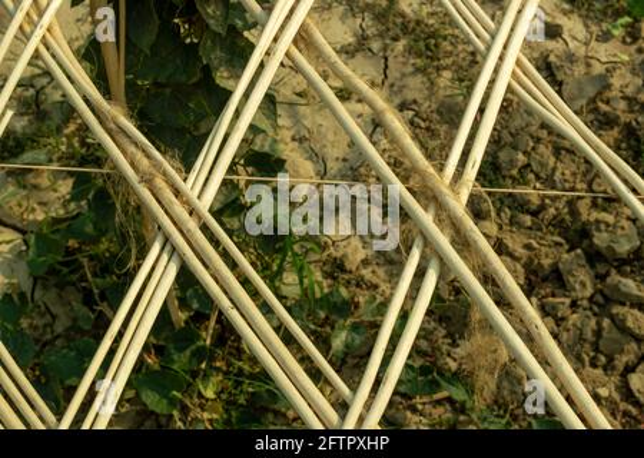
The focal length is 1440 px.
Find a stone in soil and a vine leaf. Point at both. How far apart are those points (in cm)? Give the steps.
Stone in soil: at (577, 275), depth ≈ 253.3 cm
Vine leaf: at (161, 390), depth ≈ 232.6 cm
Difference in the image plane ≈ 73.1 cm
Depth difference = 253.3 − 232.6 = 20.7 cm
Total distance = √(difference in the image plane² + depth difference²) = √(73.1² + 20.7²) = 76.0 cm
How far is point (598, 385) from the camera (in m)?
2.443
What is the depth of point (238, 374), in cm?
244.7
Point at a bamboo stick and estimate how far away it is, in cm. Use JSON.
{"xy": [182, 249], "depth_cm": 169.2}
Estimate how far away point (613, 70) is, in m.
2.753
